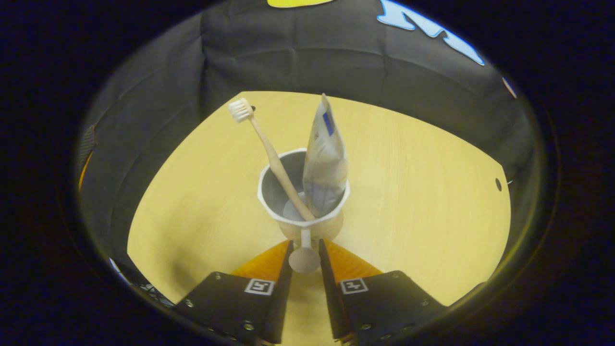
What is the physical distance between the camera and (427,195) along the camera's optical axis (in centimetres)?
20.2

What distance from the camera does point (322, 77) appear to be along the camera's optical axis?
0.393 meters

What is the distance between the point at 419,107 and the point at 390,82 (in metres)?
0.124

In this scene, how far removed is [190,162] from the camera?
26.7 cm

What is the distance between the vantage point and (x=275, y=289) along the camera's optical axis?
0.062 m

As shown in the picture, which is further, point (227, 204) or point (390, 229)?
point (227, 204)

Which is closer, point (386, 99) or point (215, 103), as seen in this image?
point (386, 99)

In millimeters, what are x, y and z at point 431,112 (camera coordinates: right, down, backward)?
(374, -222, -315)

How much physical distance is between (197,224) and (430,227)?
1.231 feet

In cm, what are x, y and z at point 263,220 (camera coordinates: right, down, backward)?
(-6.3, 6.9, -20.2)

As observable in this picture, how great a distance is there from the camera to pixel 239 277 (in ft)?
0.223

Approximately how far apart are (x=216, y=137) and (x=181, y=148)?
125 millimetres

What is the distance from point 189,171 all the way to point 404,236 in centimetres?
40.9

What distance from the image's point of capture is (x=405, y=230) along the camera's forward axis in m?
0.177

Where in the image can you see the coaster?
[336,229]

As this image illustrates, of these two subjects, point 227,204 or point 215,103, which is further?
point 215,103

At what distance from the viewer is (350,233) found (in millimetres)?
185

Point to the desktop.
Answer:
[423, 192]

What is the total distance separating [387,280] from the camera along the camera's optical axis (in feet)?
0.203

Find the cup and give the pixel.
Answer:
[288, 208]
